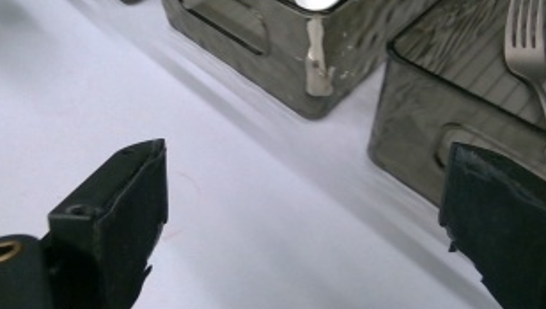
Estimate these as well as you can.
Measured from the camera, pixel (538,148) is 129 mm away.
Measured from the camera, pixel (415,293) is 173 mm away.
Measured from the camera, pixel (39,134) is 239 mm away.
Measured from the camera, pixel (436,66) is 226 mm away.
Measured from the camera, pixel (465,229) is 90 mm away.
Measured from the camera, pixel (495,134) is 138 mm away.
